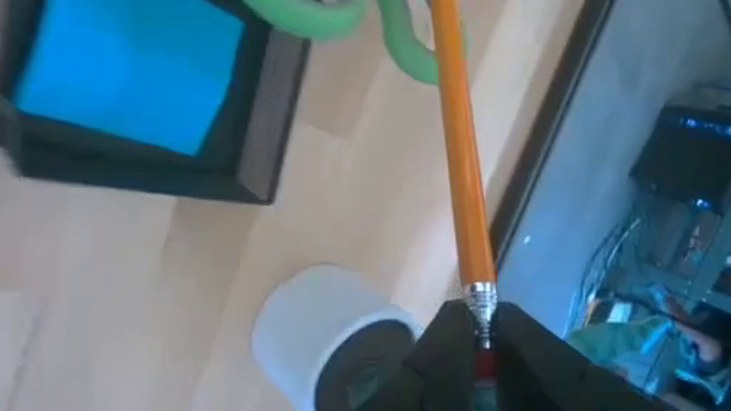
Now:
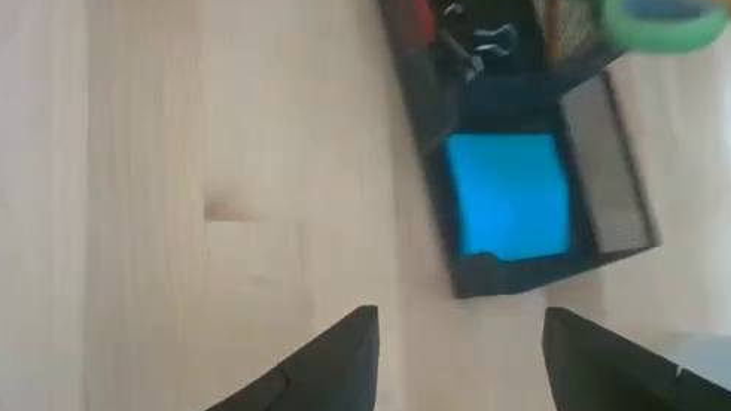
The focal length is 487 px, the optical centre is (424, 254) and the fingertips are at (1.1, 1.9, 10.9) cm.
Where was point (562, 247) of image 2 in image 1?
[193, 151]
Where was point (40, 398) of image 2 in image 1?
out of view
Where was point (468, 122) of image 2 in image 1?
out of view
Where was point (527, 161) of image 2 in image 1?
[197, 40]
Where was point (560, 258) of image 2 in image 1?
[183, 159]
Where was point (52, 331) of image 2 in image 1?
out of view
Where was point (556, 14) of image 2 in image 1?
out of view
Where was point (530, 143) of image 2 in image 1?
[212, 21]
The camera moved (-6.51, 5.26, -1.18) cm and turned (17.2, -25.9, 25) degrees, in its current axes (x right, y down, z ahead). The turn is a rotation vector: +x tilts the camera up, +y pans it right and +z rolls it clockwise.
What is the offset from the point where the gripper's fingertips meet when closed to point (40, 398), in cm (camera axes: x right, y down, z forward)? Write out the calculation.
Same point in image 1: out of view, so can't triangulate
Depth by eye ~ 19.0 cm
Right of the camera ~ -15.2 cm
Down from the camera ~ 5.7 cm
From the fingertips = (right, down, depth) - fingertips = (-15.2, 5.7, 19.0) - (1.1, 1.9, 10.9) = (-16.3, 3.8, 8.1) cm
Between the fingers? no
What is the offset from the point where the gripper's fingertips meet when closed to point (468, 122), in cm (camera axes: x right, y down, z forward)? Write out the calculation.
Same point in image 1: out of view, so can't triangulate
Depth by eye ~ 26.4 cm
Right of the camera = (x - centre x) * depth / focal length = (468 - 424) * 26.4 / 487 = 2.4 cm
Down from the camera = (y - centre y) * depth / focal length = (122 - 254) * 26.4 / 487 = -7.2 cm
From the fingertips = (right, down, depth) - fingertips = (2.4, -7.2, 26.4) - (1.1, 1.9, 10.9) = (1.3, -9.1, 15.5) cm
Between the fingers? no
